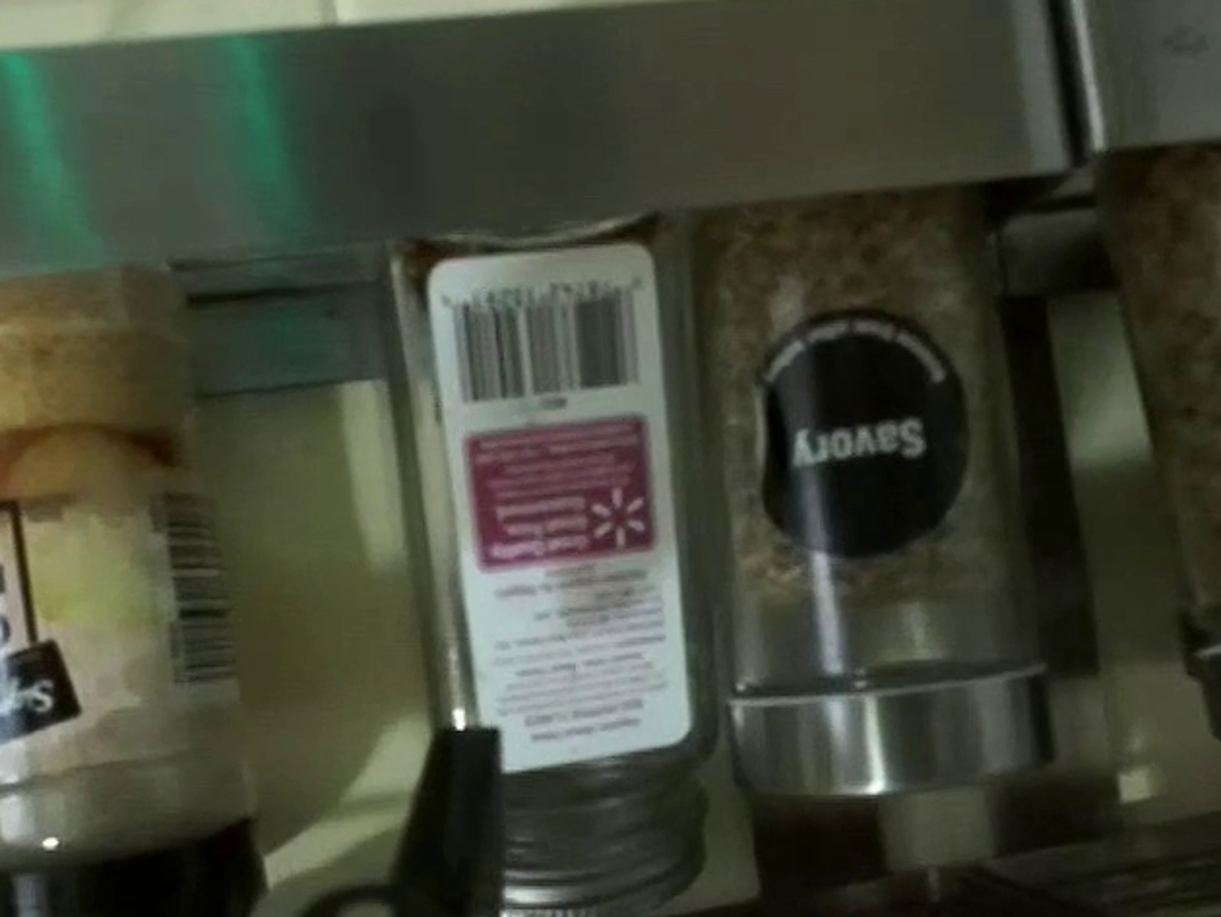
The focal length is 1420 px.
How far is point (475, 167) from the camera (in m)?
0.163
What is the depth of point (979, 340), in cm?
18.5
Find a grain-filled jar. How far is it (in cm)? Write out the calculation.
Position in the image: (886, 698)
Opposite edges: (726, 506), (1014, 483)
Size in the image = √((1014 - 726)² + (506 - 483)²) = 289 px
True size ≈ 3.8 cm
Depth = focal length · true size / size in the image = 1420 · 3.8 / 289 = 18.7 cm
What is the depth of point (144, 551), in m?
0.194
